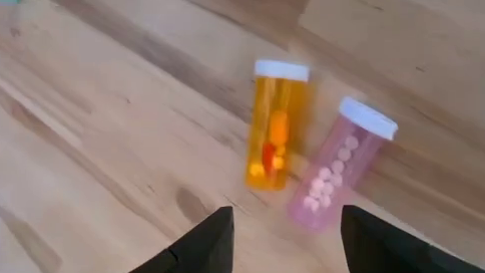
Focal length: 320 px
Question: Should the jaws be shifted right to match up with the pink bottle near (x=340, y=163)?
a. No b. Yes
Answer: b. Yes

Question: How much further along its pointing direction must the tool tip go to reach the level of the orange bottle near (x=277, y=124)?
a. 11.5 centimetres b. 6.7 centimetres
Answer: b. 6.7 centimetres

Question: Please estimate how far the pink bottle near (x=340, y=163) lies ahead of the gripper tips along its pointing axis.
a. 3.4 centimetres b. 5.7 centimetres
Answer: b. 5.7 centimetres

